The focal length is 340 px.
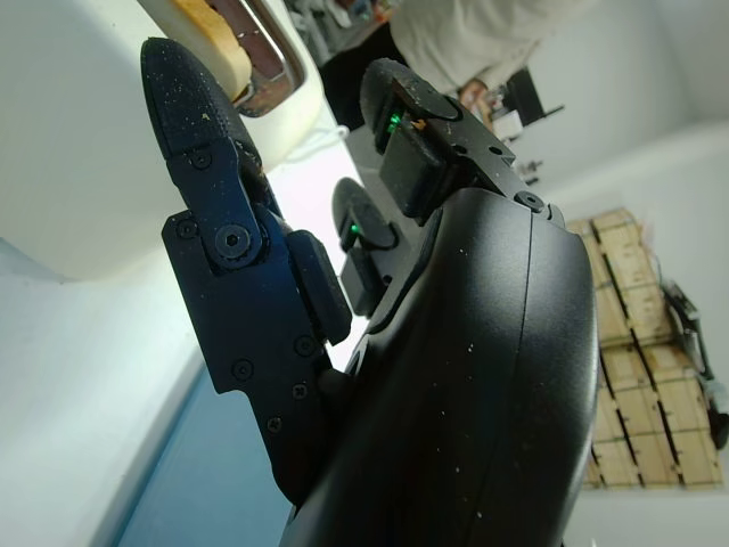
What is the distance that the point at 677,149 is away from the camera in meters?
2.751

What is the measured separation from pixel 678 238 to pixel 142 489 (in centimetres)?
370.3

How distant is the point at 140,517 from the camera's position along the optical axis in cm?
18.4

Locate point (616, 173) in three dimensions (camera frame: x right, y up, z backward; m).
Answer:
(2.318, 0.821, -2.973)

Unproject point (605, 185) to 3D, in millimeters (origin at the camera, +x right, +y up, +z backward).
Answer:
(2240, 728, -3009)

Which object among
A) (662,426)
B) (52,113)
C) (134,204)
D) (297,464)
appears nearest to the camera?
(297,464)

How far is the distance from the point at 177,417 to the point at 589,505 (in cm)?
400.3

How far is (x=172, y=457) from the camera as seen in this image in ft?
0.682

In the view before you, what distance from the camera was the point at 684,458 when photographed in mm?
2586

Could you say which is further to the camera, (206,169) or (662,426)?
(662,426)

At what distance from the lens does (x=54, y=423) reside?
16.8 centimetres

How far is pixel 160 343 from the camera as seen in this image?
22.5cm

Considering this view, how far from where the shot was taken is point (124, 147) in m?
0.128

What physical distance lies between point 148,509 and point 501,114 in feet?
11.750

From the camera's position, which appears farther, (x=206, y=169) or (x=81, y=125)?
(x=81, y=125)

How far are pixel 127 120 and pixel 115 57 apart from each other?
2.3 centimetres

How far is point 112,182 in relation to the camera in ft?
0.466
